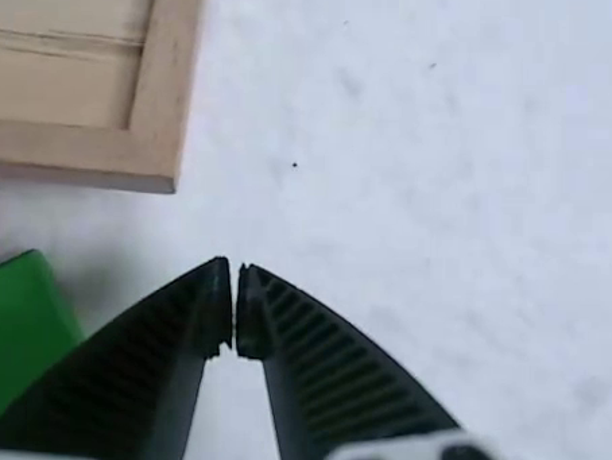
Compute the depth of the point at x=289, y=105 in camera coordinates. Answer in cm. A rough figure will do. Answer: ~16 centimeters
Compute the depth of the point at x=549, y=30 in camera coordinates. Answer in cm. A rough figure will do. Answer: ~18 centimeters
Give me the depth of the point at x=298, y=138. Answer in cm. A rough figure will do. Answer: ~16 centimeters
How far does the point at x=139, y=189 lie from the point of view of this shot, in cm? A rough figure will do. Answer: ~13 centimeters
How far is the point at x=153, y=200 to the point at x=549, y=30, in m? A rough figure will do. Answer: ~0.13 meters
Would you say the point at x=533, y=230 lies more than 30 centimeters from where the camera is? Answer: no
